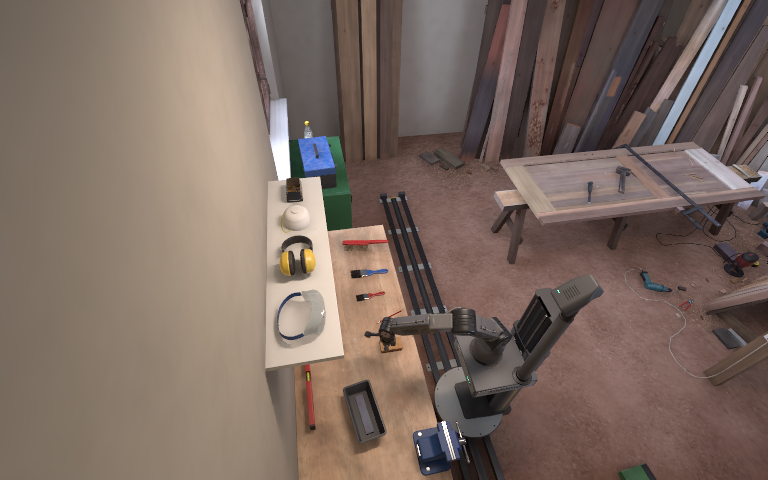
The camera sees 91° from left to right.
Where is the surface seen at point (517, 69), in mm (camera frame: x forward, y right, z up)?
(3828, 1360, 1737)

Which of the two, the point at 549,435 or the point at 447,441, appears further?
the point at 549,435

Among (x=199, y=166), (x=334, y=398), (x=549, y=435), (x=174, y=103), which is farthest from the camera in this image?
(x=549, y=435)

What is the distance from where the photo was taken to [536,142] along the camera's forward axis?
4.244 m

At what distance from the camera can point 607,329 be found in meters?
3.038

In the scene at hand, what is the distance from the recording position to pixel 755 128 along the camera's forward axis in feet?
13.146

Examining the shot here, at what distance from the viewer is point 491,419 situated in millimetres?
2301

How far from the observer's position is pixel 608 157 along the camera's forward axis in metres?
3.462

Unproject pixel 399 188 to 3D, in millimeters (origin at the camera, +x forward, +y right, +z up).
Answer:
(4142, 171, 568)

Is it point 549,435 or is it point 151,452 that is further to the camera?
point 549,435

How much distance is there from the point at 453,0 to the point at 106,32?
411.3cm

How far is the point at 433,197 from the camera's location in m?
4.060

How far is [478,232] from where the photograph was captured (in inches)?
146.74

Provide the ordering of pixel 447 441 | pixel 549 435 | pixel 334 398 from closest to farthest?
1. pixel 447 441
2. pixel 334 398
3. pixel 549 435

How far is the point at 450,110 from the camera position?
470.5 cm

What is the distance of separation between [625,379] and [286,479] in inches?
101.67

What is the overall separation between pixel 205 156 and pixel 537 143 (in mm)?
4154

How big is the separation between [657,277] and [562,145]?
1.750 metres

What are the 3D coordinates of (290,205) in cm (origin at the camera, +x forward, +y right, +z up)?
(161.6, -40.2, 14.8)

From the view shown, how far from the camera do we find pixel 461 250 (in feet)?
11.675

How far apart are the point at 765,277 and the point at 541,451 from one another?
8.950 ft

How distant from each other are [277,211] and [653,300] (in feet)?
10.821

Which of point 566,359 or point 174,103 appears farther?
point 566,359
